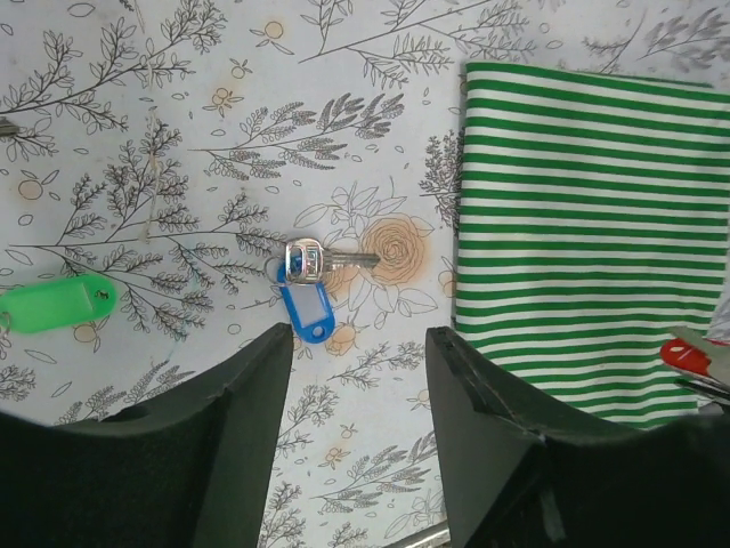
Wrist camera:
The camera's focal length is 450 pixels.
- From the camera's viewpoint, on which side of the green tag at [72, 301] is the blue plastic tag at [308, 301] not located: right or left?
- left
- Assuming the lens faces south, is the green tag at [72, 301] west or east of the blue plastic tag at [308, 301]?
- east
